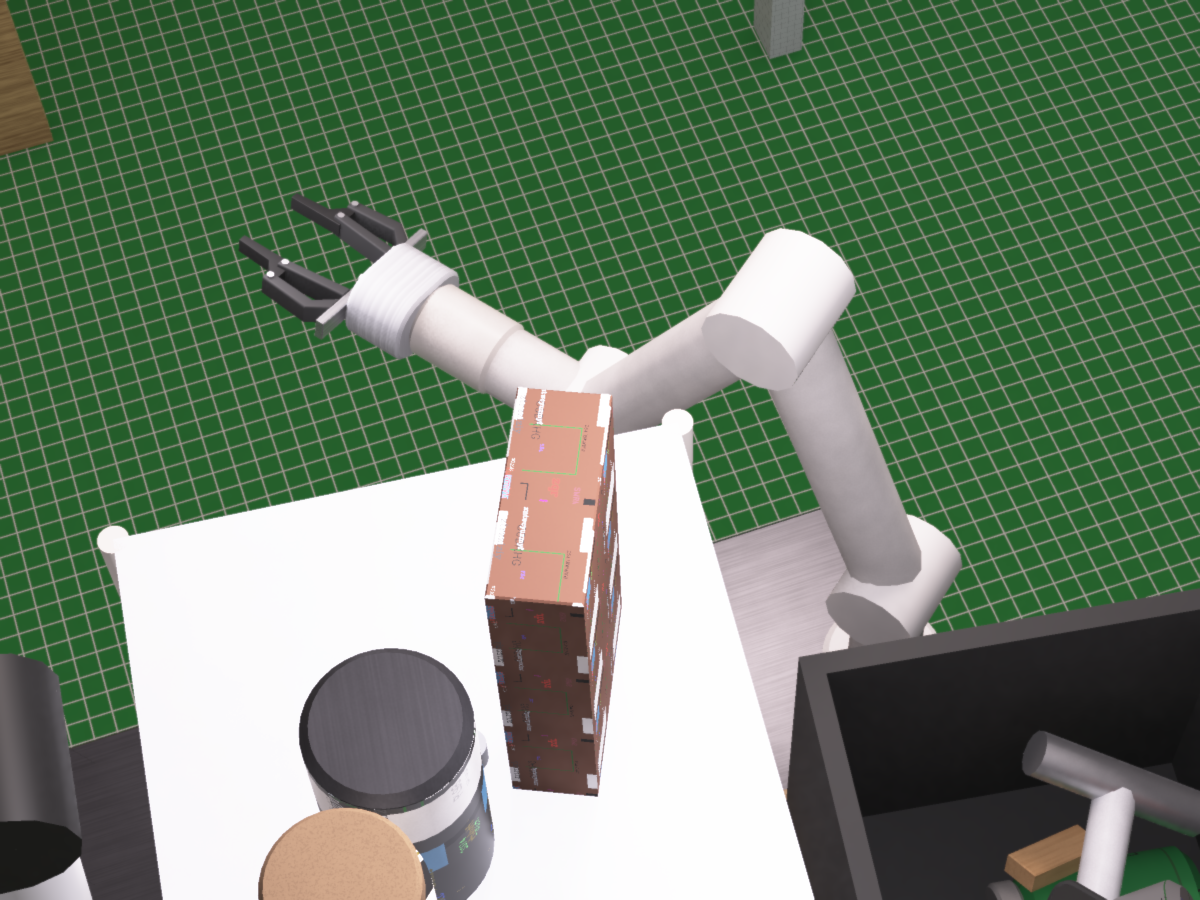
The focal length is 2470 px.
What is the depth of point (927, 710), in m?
1.429
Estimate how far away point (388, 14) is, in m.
3.150
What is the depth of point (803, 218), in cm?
296.3
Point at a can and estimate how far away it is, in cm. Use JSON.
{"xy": [404, 758], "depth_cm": 91.0}
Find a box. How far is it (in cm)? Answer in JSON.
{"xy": [556, 589], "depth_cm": 88.8}
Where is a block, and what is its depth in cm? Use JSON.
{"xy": [1047, 859], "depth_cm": 144.3}
